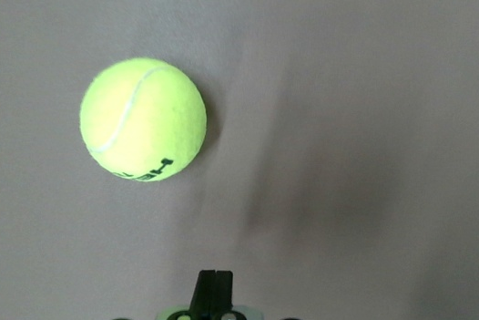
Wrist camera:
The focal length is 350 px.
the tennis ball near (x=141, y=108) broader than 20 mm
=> yes
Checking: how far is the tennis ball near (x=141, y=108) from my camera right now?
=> 16.3 cm
